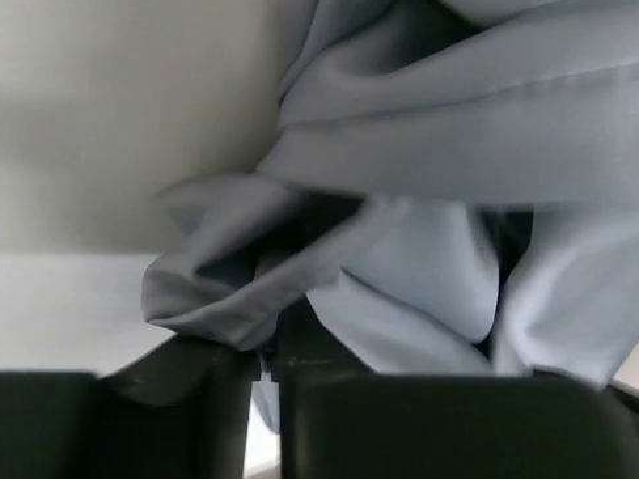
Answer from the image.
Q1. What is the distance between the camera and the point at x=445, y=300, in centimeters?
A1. roughly 16.8 centimeters

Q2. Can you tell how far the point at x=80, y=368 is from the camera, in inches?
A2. roughly 5.9 inches

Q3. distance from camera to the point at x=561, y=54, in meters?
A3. roughly 0.115 meters

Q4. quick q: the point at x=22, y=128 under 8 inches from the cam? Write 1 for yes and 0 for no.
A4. 1

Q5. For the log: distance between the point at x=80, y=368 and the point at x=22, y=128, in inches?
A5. roughly 3.3 inches

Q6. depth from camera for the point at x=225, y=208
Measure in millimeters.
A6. roughly 122 millimeters

